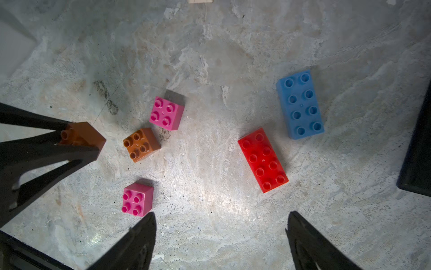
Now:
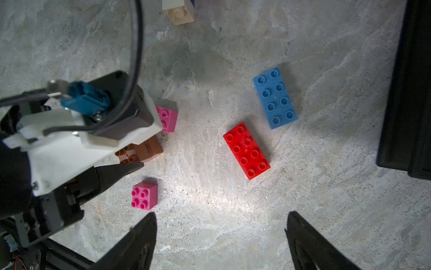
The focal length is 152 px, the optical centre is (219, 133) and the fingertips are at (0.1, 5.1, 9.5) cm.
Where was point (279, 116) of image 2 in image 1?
[305, 126]
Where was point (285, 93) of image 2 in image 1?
[314, 101]
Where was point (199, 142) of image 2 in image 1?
[207, 144]
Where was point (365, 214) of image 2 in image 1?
[378, 235]
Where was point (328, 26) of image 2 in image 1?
[367, 31]
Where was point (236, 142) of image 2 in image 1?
[253, 151]
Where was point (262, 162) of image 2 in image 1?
[280, 175]
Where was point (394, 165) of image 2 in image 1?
[414, 189]
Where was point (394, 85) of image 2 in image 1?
[428, 105]
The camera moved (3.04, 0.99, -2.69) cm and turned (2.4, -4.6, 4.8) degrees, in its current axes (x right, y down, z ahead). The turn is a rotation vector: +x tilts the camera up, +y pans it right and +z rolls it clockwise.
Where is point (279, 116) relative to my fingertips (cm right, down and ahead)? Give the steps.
In image 1: (305, 126)
Lens distortion: small
Corrected for the turn = (305, 126) rotated by (-2.4, 4.6, -4.8) degrees = (321, 124)
Shift in x = 321 − 279 = 42 px
Pixels from centre = 321 − 219 = 102 px
Depth = (focal length × move right − pixels from centre × move ahead) / shift = (152 × 3.04 − 102 × (-2.69)) / 42 = (462.08 − (-274.38)) / 42 = 736.46 / 42 = 17.5 cm
Right of the camera ≈ 6.9 cm
Down from the camera ≈ -1.8 cm
Offset = (right, down, depth) − fingertips = (6.9, -1.8, 17.5) − (0.1, 5.1, 9.5) = (6.8, -6.9, 8.0) cm
Between the fingers? no
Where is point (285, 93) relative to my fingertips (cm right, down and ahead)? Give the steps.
In image 1: (314, 101)
Lens distortion: small
Corrected for the turn = (314, 101) rotated by (-2.4, 4.6, -4.8) degrees = (328, 97)
Shift in x = 328 − 285 = 43 px
Pixels from centre = 328 − 219 = 109 px
Depth = (focal length × move right − pixels from centre × move ahead) / shift = (152 × 3.04 − 109 × (-2.69)) / 43 = (462.08 − (-293.21)) / 43 = 755.29 / 43 = 17.6 cm
Right of the camera ≈ 7.6 cm
Down from the camera ≈ -4.3 cm
Offset = (right, down, depth) − fingertips = (7.6, -4.3, 17.6) − (0.1, 5.1, 9.5) = (7.5, -9.4, 8.1) cm
Between the fingers? no
